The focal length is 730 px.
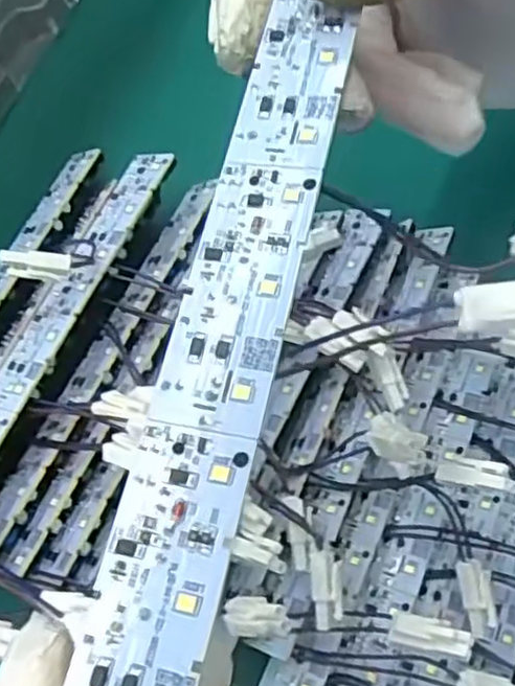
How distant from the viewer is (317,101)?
0.172 meters

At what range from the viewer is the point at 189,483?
0.139 metres

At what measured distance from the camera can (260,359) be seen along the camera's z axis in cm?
14.7

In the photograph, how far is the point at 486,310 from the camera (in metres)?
0.160

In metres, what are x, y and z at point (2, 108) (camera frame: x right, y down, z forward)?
(-0.129, -0.119, 0.365)

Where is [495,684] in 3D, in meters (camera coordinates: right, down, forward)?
(0.078, 0.112, 0.239)

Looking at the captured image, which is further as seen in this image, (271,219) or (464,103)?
(464,103)

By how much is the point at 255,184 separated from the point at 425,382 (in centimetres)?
16.3

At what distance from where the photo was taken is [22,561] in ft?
0.889

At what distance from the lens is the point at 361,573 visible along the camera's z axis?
27.1 cm

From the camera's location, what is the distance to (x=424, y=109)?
19.8 cm

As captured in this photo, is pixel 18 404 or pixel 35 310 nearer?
pixel 18 404

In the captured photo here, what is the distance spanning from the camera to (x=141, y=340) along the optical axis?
0.306 meters

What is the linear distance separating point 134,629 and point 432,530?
175 millimetres

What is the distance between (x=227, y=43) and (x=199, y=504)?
0.119m

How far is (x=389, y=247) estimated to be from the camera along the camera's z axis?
323mm

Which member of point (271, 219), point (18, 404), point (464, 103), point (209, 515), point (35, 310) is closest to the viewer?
point (209, 515)

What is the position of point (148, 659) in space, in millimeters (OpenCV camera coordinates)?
(-19, 55, 126)

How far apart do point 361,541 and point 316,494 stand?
2.4 cm

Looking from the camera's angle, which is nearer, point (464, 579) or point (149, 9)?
point (464, 579)

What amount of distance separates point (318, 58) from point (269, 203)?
0.044 m

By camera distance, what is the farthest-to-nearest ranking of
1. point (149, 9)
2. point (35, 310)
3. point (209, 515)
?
1. point (149, 9)
2. point (35, 310)
3. point (209, 515)

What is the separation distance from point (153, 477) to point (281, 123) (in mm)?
88
